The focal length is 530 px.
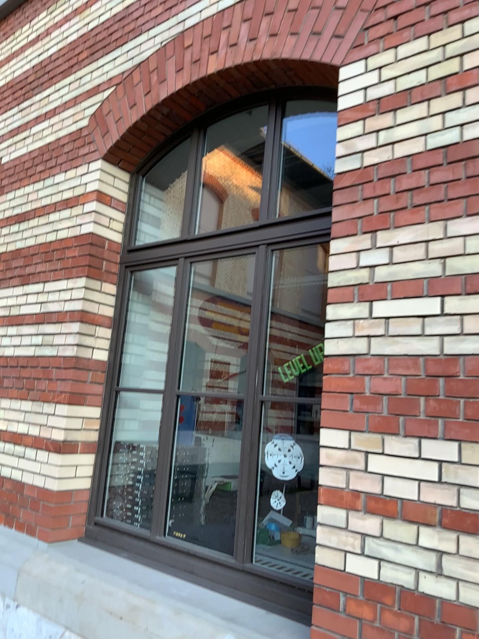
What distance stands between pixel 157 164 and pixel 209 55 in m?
0.86

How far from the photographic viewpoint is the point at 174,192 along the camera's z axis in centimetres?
386

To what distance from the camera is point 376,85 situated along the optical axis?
2.19 metres

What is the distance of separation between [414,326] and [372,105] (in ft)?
3.15

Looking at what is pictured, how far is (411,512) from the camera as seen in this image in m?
1.78

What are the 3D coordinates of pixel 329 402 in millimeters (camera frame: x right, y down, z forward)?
(351, 345, 2047)

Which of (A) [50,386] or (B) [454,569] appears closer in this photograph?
(B) [454,569]

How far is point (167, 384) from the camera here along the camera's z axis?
2.96 meters

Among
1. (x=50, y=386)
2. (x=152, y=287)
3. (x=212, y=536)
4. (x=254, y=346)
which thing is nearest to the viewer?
(x=254, y=346)

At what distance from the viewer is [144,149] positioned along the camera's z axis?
3.43m

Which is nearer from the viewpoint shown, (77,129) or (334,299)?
(334,299)

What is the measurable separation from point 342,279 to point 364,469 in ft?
2.42

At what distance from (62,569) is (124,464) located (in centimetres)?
75

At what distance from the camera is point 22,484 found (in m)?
3.24

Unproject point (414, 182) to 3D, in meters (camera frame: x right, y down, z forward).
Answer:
(0.66, -0.49, 2.00)

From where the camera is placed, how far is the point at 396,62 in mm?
2148

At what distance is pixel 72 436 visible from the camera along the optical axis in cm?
316

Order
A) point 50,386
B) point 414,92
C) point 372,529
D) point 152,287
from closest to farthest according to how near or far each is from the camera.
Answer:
1. point 372,529
2. point 414,92
3. point 50,386
4. point 152,287

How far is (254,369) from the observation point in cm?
258

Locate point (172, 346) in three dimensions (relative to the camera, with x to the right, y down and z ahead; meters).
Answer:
(-0.38, 0.19, 3.01)

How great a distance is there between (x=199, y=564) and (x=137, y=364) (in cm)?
140

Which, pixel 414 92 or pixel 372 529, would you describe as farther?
pixel 414 92

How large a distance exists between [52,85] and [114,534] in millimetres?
3222
